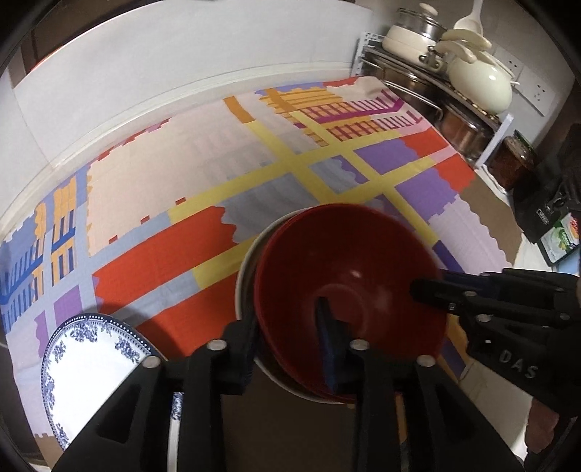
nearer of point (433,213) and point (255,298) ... point (255,298)
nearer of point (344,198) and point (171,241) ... point (171,241)
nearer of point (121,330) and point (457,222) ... point (121,330)
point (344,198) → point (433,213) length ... 13.4 centimeters
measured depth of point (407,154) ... 31.8 centimeters
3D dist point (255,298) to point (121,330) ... 13.7 centimeters
